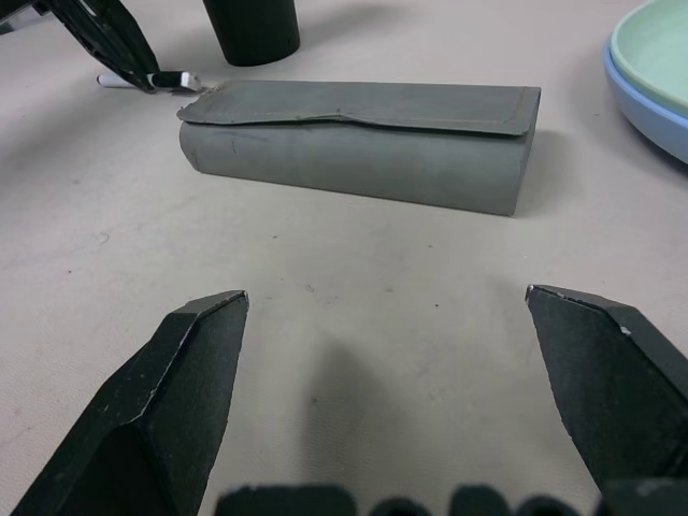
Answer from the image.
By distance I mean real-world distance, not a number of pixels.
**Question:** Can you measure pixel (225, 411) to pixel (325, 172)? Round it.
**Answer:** 11 centimeters.

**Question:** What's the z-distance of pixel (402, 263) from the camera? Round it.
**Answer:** 15 centimeters.

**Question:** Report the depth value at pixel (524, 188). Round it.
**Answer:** 16 centimeters.

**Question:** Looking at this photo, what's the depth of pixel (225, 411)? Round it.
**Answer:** 9 centimeters.

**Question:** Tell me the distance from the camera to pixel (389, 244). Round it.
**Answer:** 16 centimeters.

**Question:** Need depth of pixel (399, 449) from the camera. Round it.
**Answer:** 10 centimeters.

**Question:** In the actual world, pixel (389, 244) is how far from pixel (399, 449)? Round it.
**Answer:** 7 centimeters.

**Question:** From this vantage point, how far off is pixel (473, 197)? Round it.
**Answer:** 15 centimeters.

